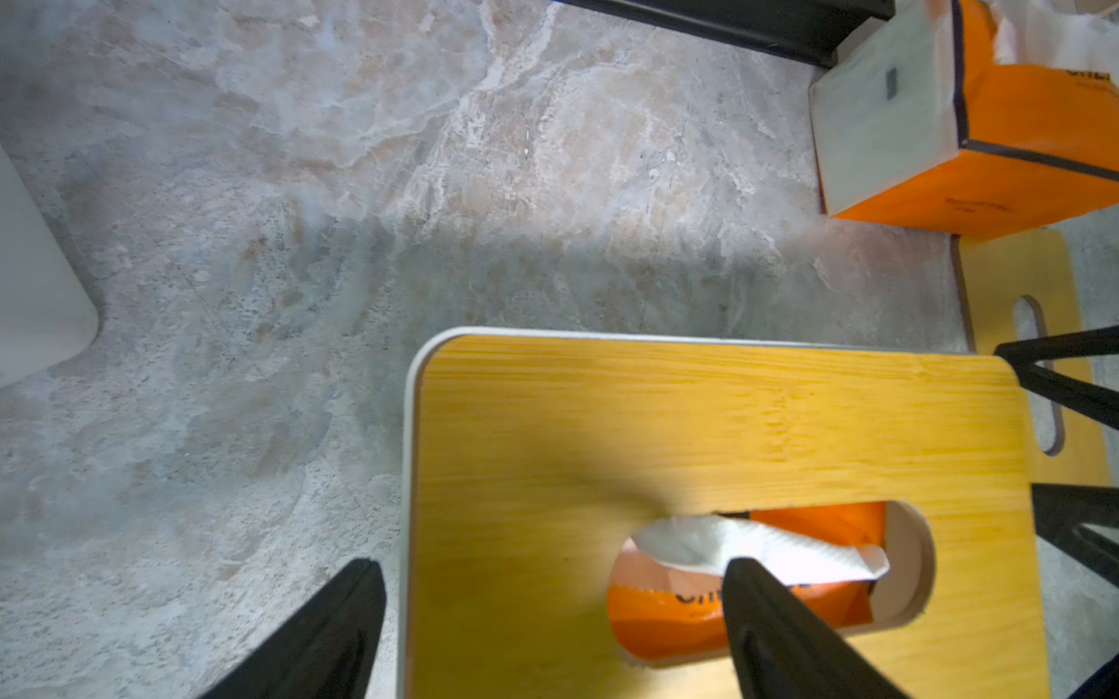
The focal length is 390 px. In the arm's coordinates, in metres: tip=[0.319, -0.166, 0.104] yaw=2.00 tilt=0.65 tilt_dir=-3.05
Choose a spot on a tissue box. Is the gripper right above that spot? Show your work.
Tissue box: pixel (961, 144)
Where the gripper would land: (545, 564)
Gap right in the picture ≈ 0.205 m
Gap up in the picture ≈ 0.156 m
Picture right, in the arm's axes = (cos(yaw), sin(yaw)) = (cos(2.00), sin(2.00)) = (-0.416, 0.909)
Picture up, in the arm's axes = (-sin(yaw), cos(yaw)) = (-0.909, -0.416)
Move = gap right · picture right + gap up · picture up = 0.205 · (-0.416, 0.909) + 0.156 · (-0.909, -0.416) = (-0.227, 0.121) m
Goal = tip + move = (0.319, -0.166) + (-0.227, 0.121) = (0.092, -0.045) m
Length of the move = √((-0.227)² + 0.121²) = 0.257 m
Lined up (within 0.02 m)? 0.257 ≥ 0.02, so no
